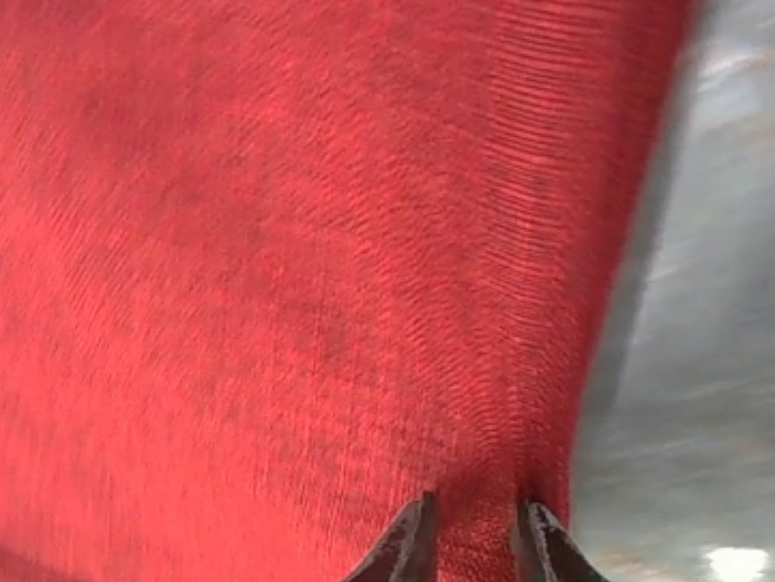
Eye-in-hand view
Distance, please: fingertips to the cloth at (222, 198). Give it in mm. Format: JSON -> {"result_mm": 74}
